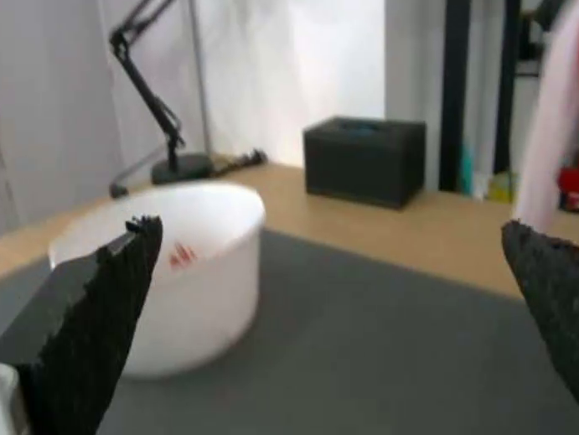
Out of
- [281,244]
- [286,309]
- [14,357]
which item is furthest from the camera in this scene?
[281,244]

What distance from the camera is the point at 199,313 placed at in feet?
1.296

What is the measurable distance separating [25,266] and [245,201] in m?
0.389

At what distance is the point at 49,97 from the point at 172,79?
1.112 feet

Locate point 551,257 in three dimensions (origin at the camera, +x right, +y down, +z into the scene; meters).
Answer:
(0.064, 0.007, 0.099)

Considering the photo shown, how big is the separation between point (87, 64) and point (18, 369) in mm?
1350

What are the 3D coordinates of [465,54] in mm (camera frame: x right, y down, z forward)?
(354, -245, 820)

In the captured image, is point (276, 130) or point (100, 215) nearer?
point (100, 215)

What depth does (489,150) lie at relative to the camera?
138.0cm

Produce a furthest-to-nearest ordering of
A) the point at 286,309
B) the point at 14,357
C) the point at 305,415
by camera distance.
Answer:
the point at 286,309 > the point at 305,415 > the point at 14,357

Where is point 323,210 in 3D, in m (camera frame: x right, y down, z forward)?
(0.061, -0.009, 0.747)

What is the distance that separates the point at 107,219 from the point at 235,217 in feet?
0.532

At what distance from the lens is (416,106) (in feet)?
3.025

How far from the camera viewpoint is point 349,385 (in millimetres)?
388

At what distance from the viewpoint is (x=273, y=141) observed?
3.366 feet

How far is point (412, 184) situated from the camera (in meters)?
0.740

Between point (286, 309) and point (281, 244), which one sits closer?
point (286, 309)

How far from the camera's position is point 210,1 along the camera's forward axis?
1049 mm

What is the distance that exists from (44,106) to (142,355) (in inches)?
37.62

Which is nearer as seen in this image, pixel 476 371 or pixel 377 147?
pixel 476 371

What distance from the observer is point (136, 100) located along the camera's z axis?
1286 millimetres

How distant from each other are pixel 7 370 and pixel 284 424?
0.316 meters

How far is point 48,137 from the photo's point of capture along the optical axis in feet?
3.747
